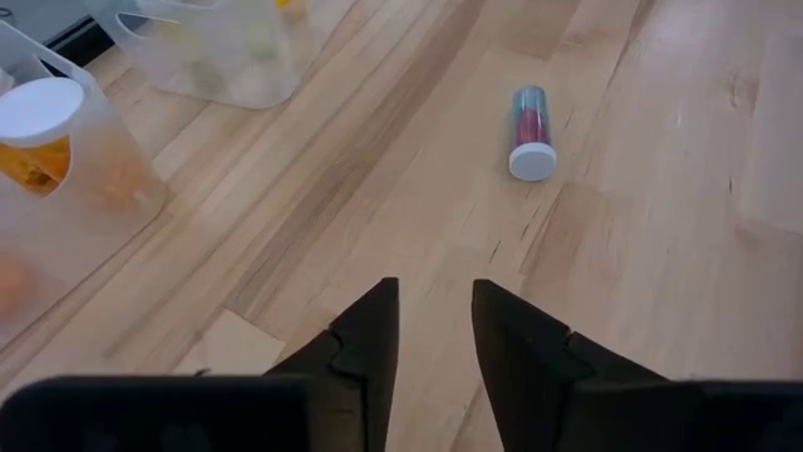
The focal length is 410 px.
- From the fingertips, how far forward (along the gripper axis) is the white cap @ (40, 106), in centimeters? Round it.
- 11 cm
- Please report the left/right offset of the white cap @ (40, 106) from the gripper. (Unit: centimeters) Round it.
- left 19 cm
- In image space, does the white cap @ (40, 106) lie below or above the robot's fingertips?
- above
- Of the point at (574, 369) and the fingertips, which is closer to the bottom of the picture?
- the point at (574, 369)
